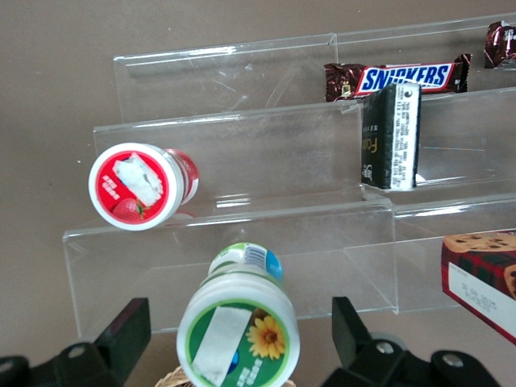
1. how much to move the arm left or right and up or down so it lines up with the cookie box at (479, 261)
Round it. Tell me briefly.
The offset is 13 centimeters right and 1 centimeter up.
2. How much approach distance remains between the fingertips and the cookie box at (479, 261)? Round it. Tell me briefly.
Around 2 centimeters forward.
